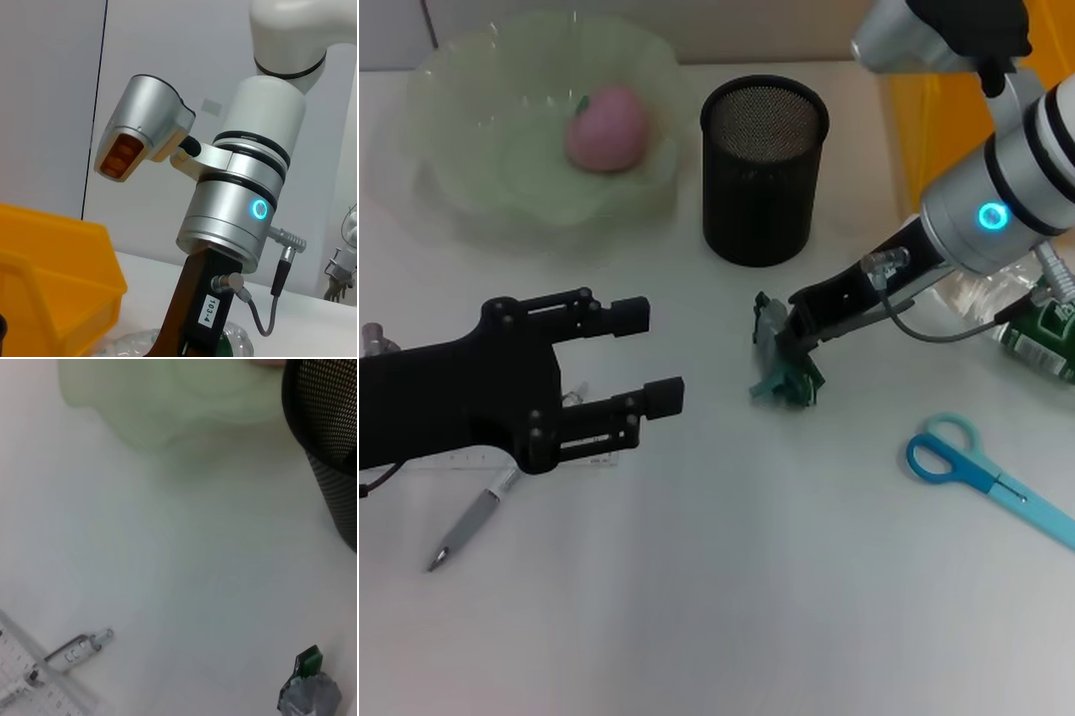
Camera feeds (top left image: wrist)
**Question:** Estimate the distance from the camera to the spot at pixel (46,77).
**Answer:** 0.715 m

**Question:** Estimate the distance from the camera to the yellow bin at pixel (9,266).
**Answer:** 0.419 m

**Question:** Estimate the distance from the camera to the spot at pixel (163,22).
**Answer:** 0.823 m

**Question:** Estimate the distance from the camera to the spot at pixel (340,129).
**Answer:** 0.781 m

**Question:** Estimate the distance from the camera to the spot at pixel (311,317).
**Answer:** 0.695 m

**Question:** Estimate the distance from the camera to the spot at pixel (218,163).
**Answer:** 0.396 m

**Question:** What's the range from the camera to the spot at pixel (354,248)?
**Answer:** 1.971 m

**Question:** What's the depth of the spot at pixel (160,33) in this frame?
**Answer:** 0.826 m

